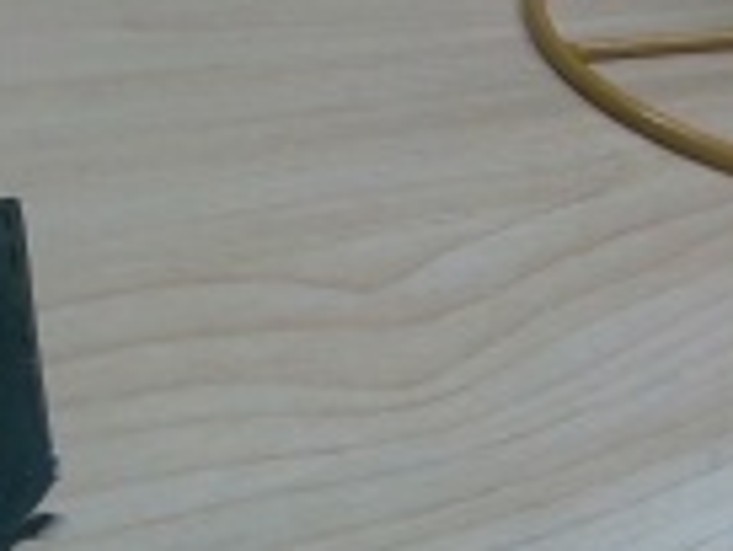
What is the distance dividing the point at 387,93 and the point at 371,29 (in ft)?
0.106

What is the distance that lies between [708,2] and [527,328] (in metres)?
0.156

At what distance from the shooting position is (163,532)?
16.9 centimetres

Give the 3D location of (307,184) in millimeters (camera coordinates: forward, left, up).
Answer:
(237, 11, 19)

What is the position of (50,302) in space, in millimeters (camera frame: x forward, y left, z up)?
(206, 53, -4)

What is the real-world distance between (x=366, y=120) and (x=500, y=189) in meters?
0.037

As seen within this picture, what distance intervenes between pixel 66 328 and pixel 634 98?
0.136 m

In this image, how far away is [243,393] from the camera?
19.1cm

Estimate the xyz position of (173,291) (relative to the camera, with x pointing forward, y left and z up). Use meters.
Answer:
(0.209, 0.033, -0.003)

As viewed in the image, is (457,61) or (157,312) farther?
(457,61)

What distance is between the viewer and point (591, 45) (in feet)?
0.935

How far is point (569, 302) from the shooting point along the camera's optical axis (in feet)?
0.693

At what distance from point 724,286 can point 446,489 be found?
0.076 m

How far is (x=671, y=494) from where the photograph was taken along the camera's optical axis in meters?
0.177

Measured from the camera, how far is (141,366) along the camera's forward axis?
194 millimetres

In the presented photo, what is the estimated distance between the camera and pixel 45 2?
29.3cm

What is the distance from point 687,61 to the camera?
287 mm

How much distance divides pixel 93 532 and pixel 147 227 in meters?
0.072

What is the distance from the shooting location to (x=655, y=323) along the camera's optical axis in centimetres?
20.8
